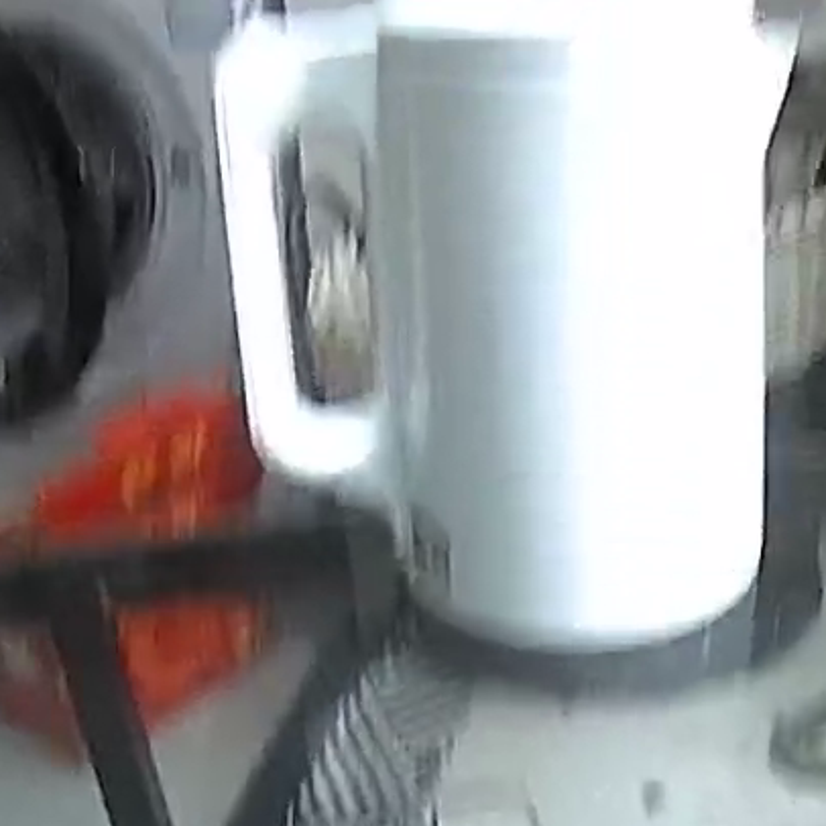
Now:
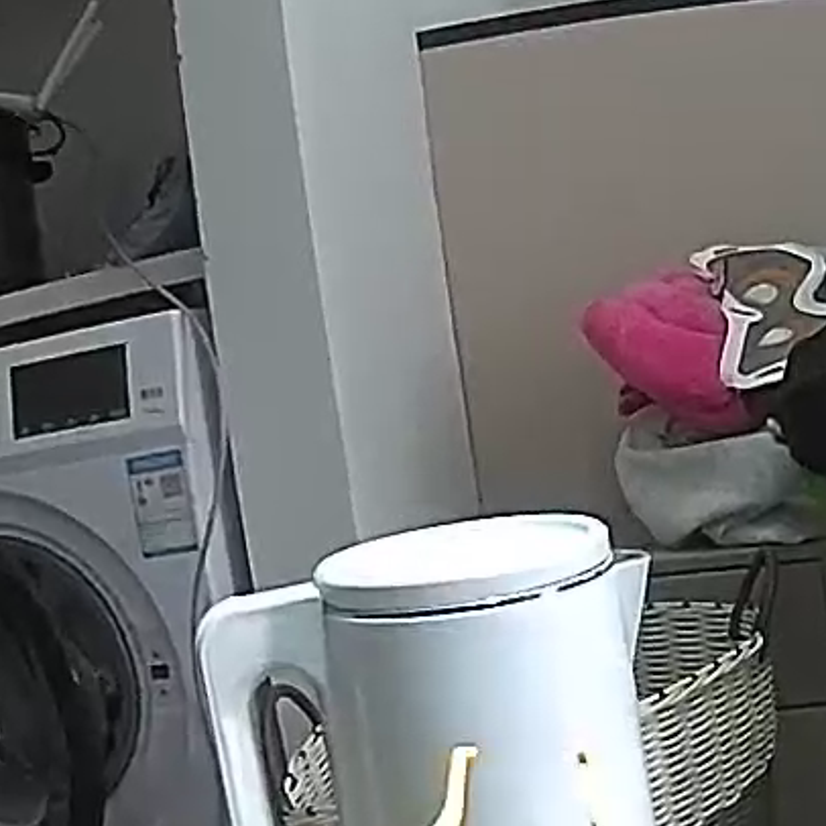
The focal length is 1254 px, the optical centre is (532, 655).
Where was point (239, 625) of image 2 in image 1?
[271, 70]
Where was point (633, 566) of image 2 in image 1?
[778, 53]
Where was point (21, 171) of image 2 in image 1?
out of view
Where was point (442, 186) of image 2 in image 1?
out of view
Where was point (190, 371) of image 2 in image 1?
out of view
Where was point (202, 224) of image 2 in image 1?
out of view
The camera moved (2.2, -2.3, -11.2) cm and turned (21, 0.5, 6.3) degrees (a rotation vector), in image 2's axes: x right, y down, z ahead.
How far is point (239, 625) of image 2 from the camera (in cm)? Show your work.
In image 1: (271, 70)
Lens distortion: too large to triangulate
Depth ≈ 52.9 cm
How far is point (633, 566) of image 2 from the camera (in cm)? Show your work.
In image 1: (778, 53)
Lens distortion: too large to triangulate
Depth ≈ 56.6 cm
